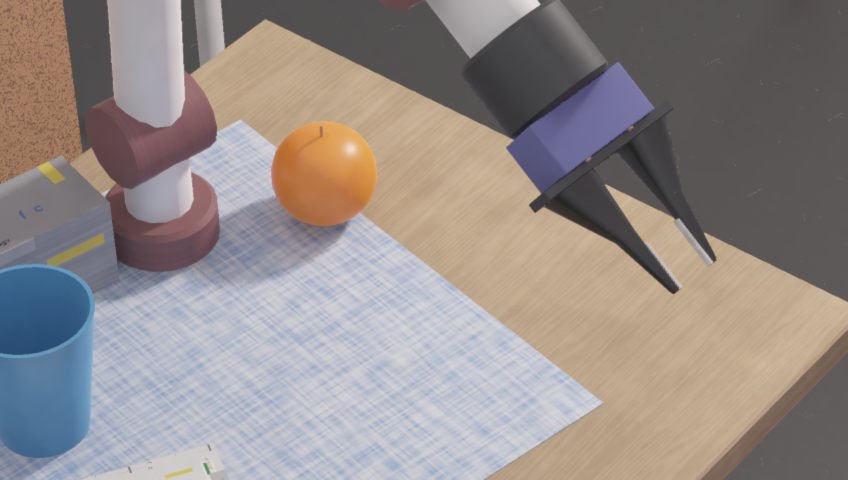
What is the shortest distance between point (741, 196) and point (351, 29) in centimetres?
52.4

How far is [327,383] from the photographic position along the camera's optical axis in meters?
1.93

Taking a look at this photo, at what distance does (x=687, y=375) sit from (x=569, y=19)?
0.47m

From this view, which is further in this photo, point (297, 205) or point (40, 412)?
point (297, 205)

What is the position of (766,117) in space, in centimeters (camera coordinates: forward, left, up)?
(313.3, -38.0, 13.6)

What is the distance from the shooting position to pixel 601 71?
59.66 inches

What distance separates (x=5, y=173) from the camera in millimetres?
2471

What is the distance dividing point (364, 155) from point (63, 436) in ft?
1.02

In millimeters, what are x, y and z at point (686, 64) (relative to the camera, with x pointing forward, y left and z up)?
(3207, -298, 199)

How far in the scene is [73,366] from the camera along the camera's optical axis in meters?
1.83

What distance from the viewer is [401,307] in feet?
6.51

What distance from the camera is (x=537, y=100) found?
4.921 feet

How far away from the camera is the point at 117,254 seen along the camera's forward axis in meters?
2.02

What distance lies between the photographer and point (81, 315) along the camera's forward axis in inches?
73.58

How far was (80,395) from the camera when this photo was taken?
185.9 centimetres

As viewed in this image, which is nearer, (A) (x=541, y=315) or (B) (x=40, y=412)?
(B) (x=40, y=412)

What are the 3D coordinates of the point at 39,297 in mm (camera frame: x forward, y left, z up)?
(1881, 256, -38)

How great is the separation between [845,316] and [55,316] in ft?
1.79

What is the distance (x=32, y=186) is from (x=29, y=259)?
0.197 feet

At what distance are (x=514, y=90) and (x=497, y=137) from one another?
2.038 feet
